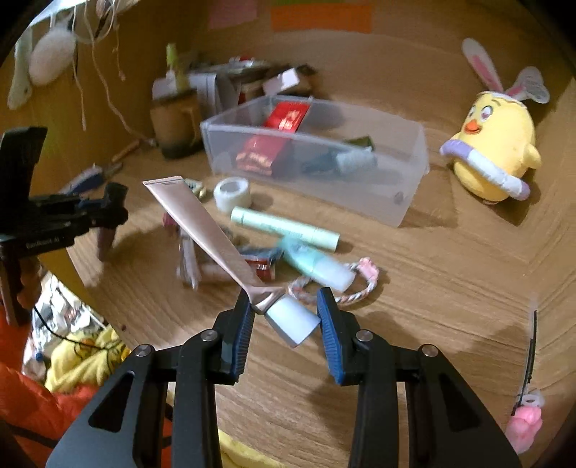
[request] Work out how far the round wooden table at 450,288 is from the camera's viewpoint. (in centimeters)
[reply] 15.8
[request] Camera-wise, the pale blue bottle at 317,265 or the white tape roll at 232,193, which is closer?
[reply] pale blue bottle
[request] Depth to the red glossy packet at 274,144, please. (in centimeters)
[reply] 21.6
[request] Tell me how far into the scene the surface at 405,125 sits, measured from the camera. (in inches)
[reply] 10.0
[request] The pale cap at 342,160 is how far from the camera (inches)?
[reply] 7.5
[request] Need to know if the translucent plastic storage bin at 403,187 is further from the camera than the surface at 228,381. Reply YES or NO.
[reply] YES
